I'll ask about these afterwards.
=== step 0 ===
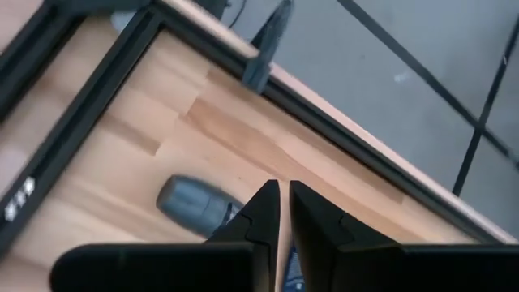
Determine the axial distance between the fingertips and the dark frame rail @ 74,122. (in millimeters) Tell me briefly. The dark frame rail @ 74,122: 104 mm.
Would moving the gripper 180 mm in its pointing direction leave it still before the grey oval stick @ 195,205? No
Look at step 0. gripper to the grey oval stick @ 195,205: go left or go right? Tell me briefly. The answer is left.
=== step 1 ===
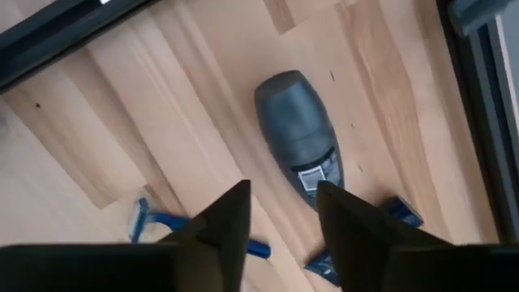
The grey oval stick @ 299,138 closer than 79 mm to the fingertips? Yes
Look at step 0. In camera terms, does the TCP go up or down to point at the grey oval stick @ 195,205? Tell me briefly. Looks like down.
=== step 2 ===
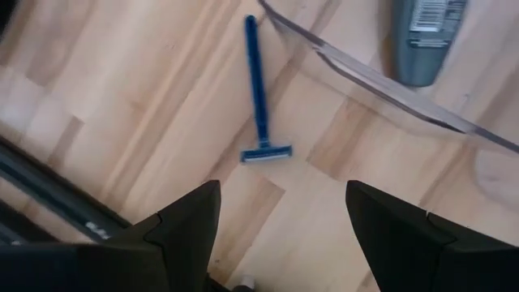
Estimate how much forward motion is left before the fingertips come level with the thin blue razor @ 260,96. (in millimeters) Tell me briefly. 114 mm more.
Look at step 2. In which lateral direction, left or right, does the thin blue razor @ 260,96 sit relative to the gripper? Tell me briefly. The thin blue razor @ 260,96? left.
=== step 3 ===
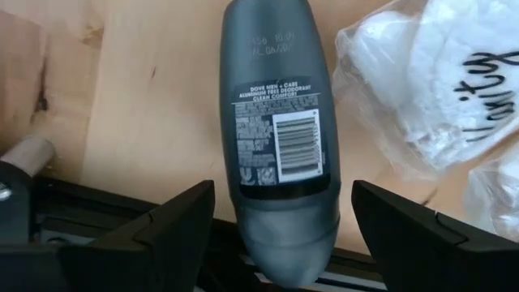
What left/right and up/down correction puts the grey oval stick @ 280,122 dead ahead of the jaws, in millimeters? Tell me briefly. Roughly 4 mm to the left and 35 mm up.
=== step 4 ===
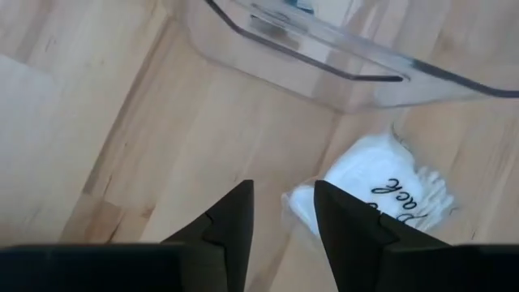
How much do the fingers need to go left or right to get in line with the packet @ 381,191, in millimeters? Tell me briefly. It's 64 mm to the right.
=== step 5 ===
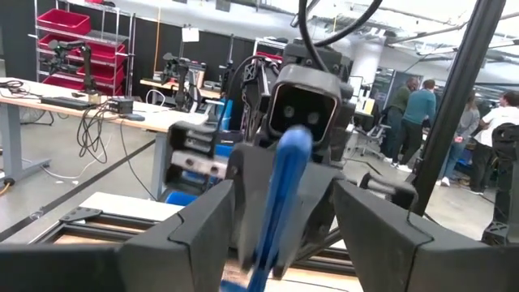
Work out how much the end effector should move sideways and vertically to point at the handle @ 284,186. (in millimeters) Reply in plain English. 3 mm to the left and 13 mm up, then it's aligned.
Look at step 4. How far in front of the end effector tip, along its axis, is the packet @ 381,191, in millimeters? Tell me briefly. The packet @ 381,191: 47 mm.
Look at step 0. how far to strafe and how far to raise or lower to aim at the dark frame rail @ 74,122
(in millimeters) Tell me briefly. Roughly 159 mm to the left and 5 mm up.
